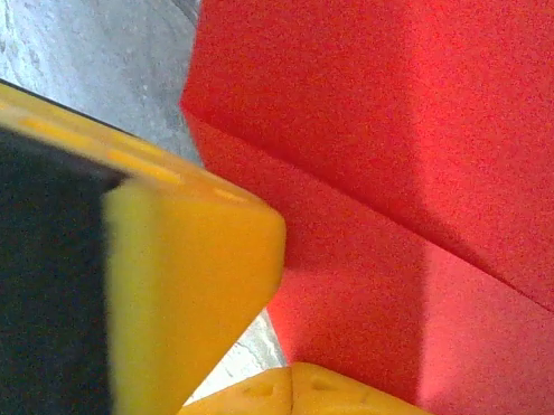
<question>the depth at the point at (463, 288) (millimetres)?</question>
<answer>65 millimetres</answer>
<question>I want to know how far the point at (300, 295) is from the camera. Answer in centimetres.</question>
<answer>8.4 centimetres</answer>
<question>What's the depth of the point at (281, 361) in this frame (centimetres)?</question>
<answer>9.7 centimetres</answer>
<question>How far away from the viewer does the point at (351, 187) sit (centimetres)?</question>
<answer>7.4 centimetres</answer>
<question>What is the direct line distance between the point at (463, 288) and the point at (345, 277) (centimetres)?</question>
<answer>2.0 centimetres</answer>
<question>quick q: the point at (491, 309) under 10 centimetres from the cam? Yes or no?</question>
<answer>Yes</answer>
